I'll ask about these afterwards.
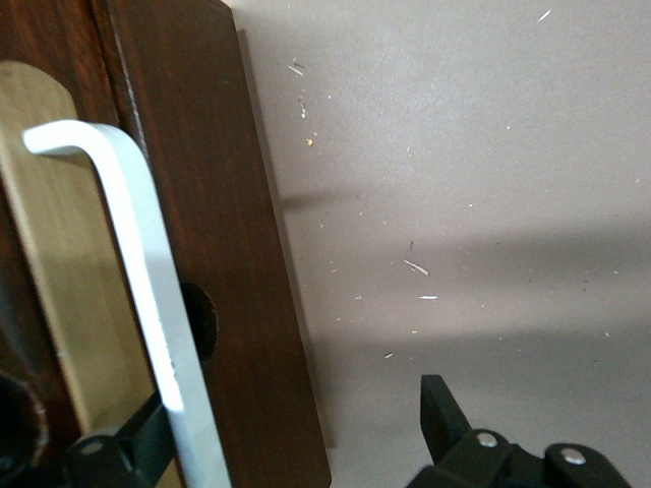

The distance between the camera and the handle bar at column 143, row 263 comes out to 115 millimeters.
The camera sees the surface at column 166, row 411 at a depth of 124 millimeters.
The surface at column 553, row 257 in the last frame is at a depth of 220 millimeters.
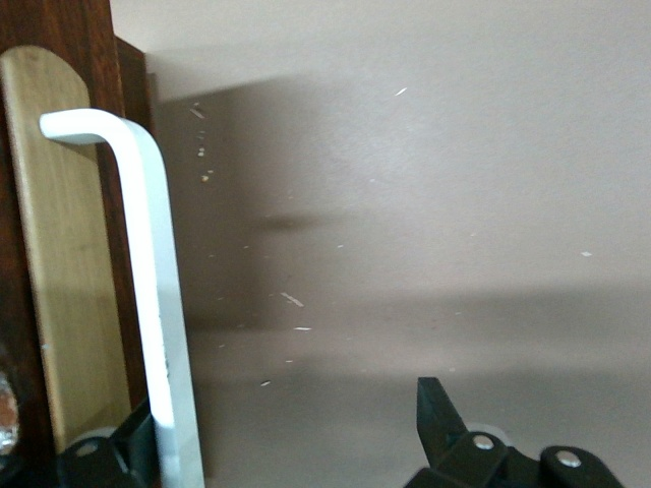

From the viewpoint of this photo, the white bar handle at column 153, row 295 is 117 millimeters away.
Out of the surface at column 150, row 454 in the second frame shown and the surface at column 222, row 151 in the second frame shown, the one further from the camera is the surface at column 222, row 151 in the second frame shown.
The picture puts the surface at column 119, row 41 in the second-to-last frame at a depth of 153 millimeters.
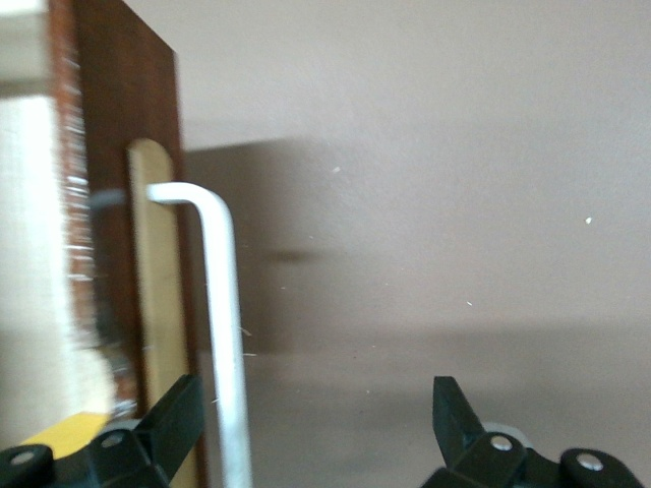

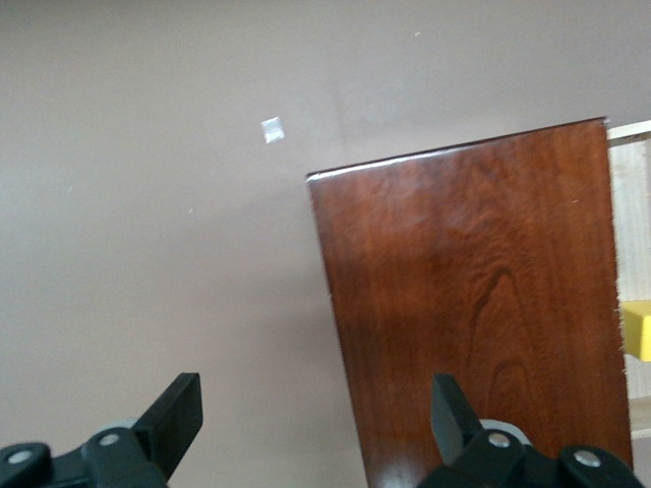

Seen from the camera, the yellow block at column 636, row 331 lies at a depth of 399 millimeters.
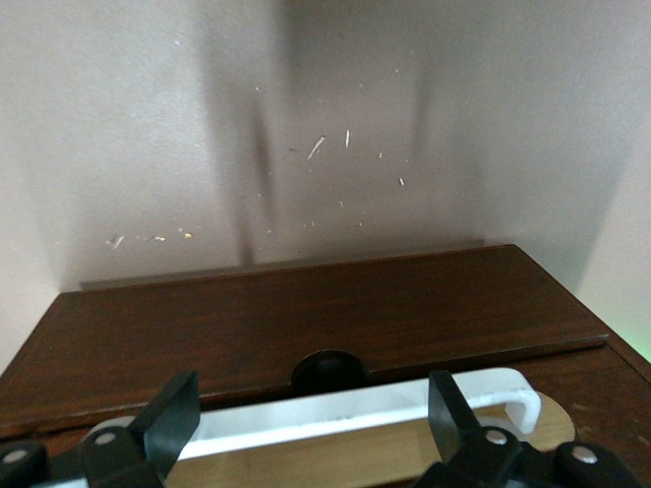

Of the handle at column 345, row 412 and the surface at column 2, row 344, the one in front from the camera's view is the handle at column 345, row 412.
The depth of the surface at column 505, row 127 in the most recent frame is 266 millimeters.
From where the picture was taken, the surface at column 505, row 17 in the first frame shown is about 204 millimeters away.
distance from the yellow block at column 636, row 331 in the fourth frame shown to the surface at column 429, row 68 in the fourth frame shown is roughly 391 millimeters
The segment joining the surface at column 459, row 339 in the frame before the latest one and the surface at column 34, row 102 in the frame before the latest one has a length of 647 millimeters.
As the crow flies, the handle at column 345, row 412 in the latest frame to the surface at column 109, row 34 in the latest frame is 217 millimeters.
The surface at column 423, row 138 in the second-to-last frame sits 536 millimeters from the camera.
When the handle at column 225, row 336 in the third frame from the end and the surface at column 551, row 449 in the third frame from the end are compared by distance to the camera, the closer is the handle at column 225, row 336 in the third frame from the end.
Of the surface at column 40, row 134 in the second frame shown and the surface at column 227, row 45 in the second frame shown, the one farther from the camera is the surface at column 227, row 45 in the second frame shown.
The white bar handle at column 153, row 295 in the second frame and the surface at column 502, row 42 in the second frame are 226 millimeters apart.
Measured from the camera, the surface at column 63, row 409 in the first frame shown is 121 millimeters away.
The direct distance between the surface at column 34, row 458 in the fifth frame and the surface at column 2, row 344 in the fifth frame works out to 249 millimeters.
